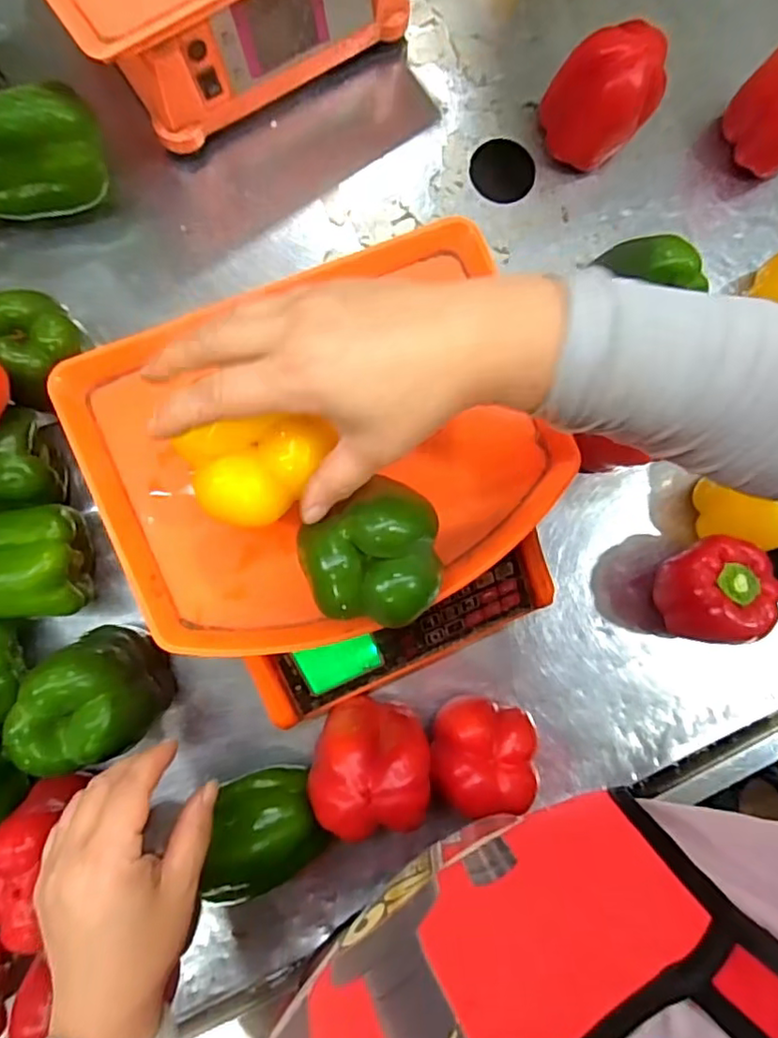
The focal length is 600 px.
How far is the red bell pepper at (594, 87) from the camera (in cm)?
49.2
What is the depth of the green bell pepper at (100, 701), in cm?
42.7
